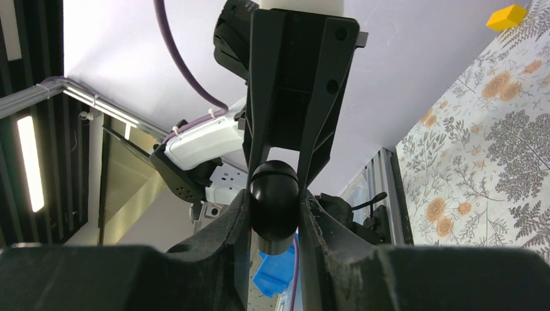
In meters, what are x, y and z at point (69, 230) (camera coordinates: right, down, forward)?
(-2.711, 0.935, 3.616)

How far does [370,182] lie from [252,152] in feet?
1.953

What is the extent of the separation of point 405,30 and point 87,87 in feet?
2.939

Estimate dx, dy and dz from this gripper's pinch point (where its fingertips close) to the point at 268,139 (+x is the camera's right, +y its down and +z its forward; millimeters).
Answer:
(-5, -31, 37)

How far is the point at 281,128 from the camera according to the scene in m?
0.223

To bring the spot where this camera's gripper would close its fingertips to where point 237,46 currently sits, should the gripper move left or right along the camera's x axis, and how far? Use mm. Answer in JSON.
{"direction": "left", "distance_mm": 39}

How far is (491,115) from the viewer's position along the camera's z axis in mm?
419

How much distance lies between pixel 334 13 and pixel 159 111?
77.1cm

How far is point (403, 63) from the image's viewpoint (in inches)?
23.93

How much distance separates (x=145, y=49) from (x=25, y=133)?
227.1 centimetres

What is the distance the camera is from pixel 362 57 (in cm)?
61.8

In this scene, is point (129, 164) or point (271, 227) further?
point (129, 164)

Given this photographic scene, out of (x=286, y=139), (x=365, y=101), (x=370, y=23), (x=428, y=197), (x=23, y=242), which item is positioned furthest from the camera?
(x=23, y=242)

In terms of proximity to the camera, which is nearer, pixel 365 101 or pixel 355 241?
pixel 355 241

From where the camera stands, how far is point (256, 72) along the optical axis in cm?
17.9

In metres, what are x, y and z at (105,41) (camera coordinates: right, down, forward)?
(-0.463, -0.316, 0.746)

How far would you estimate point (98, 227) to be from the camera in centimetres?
395.3

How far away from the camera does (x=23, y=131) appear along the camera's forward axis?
7.282ft

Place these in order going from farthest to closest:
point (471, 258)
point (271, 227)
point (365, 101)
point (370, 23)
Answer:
point (365, 101), point (370, 23), point (271, 227), point (471, 258)

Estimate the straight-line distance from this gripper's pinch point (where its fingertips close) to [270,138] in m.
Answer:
0.061

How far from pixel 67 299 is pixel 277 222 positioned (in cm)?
9.9

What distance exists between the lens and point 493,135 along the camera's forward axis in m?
0.395

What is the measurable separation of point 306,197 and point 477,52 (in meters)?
0.629

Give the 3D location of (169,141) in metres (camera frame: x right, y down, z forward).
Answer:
(-0.177, -0.028, 0.460)

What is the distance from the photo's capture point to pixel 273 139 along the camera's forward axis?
22.8 cm

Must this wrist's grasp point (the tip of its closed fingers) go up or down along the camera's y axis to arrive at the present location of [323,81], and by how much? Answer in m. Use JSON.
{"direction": "up", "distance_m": 0.066}

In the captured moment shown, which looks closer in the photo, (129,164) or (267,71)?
(267,71)
